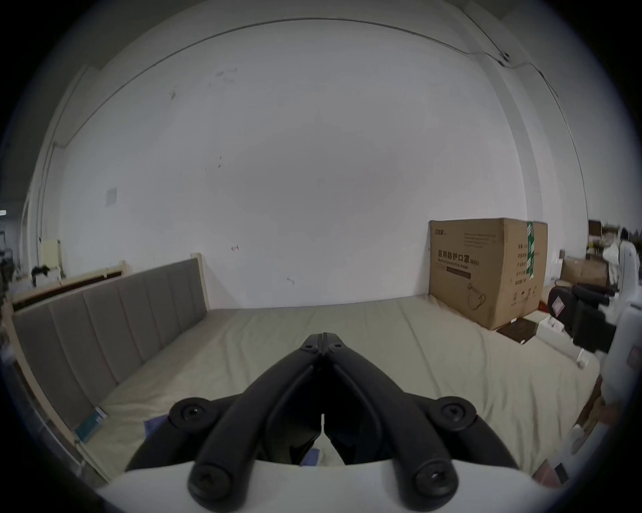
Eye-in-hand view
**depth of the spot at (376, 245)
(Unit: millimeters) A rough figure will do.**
1124 mm

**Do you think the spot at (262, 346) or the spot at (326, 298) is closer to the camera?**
the spot at (262, 346)

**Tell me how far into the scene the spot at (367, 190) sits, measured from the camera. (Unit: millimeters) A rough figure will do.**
1081 mm

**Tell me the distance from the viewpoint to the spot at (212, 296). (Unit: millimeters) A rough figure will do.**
1113 mm

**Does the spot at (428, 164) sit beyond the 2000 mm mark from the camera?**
no

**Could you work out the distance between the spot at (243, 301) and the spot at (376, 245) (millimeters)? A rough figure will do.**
897 mm

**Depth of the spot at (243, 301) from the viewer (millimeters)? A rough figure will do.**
1127 mm

